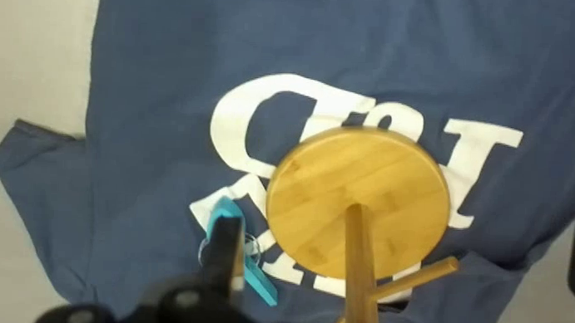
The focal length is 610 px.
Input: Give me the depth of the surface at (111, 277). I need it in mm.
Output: 646 mm
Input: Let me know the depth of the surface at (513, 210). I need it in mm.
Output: 574 mm
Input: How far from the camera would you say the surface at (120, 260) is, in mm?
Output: 634 mm
